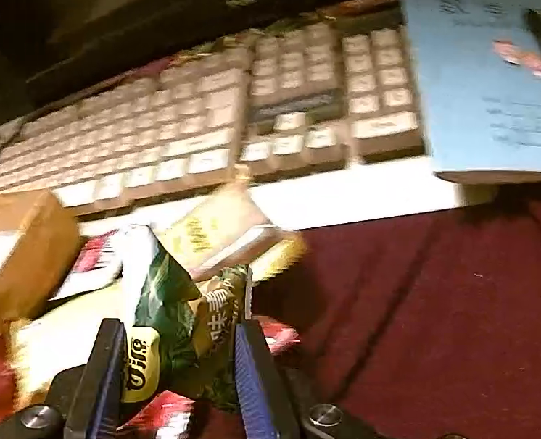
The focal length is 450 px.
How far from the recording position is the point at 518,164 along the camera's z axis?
0.169 metres

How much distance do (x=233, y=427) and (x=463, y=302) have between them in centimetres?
10.2

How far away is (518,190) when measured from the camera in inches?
7.34

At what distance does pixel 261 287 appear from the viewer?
207 millimetres

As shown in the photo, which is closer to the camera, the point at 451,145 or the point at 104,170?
the point at 451,145

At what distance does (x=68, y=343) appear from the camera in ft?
0.585

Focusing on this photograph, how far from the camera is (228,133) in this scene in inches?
10.50

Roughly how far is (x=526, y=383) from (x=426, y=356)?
1.61 inches

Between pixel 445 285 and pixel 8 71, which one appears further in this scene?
pixel 8 71

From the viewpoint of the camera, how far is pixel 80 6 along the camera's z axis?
316 mm

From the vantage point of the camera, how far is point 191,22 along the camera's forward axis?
1.067ft

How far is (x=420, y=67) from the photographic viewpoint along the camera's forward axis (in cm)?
21.2

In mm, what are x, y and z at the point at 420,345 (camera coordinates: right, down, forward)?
(58, 47, 159)

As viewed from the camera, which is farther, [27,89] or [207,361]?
[27,89]

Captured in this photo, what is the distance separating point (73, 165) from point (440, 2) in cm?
28.8

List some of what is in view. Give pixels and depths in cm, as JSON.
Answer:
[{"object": "keyboard", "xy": [208, 124], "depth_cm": 28.2}]

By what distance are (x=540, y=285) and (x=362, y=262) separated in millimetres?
81

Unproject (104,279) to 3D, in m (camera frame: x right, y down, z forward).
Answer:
(-0.084, 0.032, 0.217)
